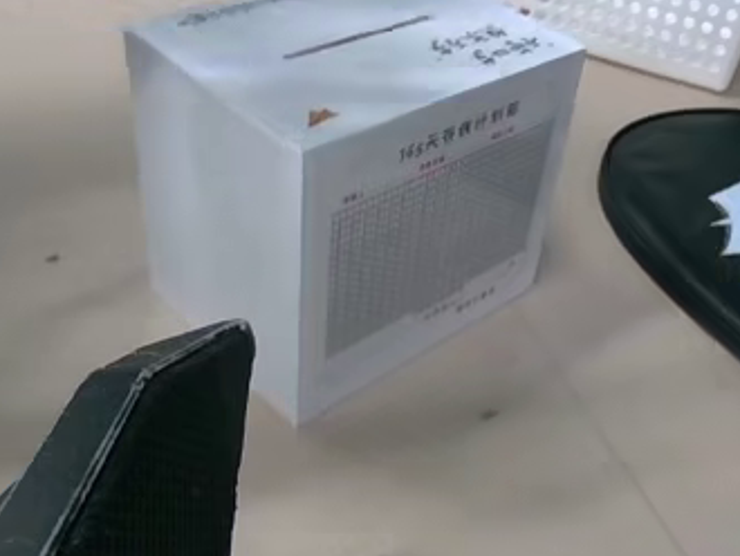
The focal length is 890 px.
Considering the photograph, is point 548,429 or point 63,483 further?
point 548,429

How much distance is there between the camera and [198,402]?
0.086 m

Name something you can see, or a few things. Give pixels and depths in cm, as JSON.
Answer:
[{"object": "white box", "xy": [344, 173], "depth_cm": 32.4}]

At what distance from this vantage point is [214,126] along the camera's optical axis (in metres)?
0.342

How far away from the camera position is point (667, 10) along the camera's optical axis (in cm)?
62.6

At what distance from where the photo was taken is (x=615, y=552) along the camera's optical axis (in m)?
0.360

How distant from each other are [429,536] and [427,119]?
167mm

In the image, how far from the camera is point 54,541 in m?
0.063

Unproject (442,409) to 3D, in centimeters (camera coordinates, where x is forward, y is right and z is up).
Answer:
(41.4, 3.5, -6.2)

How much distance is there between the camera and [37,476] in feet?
0.230

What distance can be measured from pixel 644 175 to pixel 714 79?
0.168 m

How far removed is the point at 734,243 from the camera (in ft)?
1.589

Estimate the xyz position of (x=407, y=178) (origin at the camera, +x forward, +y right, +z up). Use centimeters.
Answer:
(35.0, 1.5, 3.9)

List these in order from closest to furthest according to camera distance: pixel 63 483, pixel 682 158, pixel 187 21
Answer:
pixel 63 483
pixel 187 21
pixel 682 158

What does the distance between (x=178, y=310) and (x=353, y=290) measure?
0.371 feet

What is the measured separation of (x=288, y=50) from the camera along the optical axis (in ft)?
1.186

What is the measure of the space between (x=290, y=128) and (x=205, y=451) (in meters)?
0.238

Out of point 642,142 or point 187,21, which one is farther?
point 642,142
